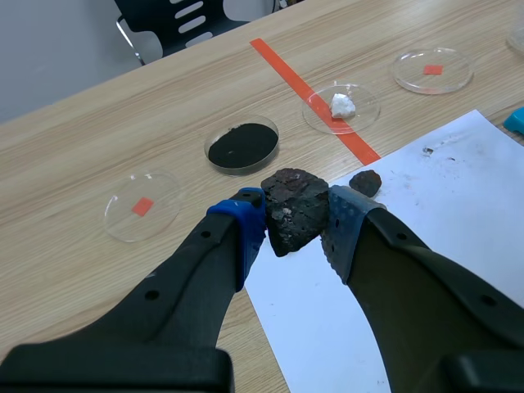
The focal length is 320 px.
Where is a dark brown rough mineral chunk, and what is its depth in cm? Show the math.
Location: (297, 202)
Edge pixels: (292, 168), (302, 245)
Size in pixels = √((302 − 292)² + (245 − 168)²) = 78 px
Physical size ≈ 3.2 cm
Distance from the camera = focal length × physical size ÷ size in pixels = 320 × 3.2 ÷ 78 = 13.1 cm
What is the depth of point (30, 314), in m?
0.29
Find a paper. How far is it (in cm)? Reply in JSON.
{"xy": [453, 183], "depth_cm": 29.7}
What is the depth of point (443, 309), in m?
0.08
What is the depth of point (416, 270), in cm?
8.5
